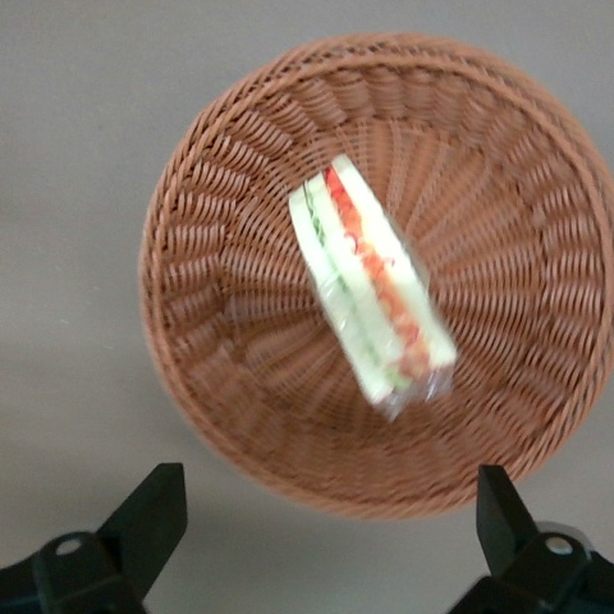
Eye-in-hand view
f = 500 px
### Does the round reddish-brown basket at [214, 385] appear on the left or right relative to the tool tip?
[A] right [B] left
[B]

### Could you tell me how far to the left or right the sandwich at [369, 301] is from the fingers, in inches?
right: 0.4 inches

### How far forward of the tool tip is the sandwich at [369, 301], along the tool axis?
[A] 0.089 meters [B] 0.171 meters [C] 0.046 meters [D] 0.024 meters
[A]

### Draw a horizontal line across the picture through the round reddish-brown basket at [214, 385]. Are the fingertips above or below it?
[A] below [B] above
[A]

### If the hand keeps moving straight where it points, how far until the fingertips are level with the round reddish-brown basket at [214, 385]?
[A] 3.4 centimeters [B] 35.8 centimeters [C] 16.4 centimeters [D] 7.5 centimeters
[C]

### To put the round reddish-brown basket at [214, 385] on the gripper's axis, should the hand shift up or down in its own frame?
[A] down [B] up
[A]

